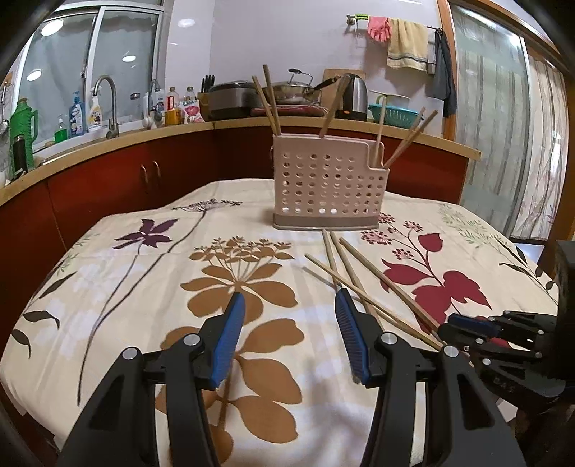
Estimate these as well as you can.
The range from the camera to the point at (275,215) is 13.9 inches.
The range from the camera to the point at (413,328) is 7.1 inches.
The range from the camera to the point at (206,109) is 41.4 inches.
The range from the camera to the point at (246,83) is 37.4 inches.
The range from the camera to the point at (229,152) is 37.6 inches.
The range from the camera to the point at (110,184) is 20.8 inches.
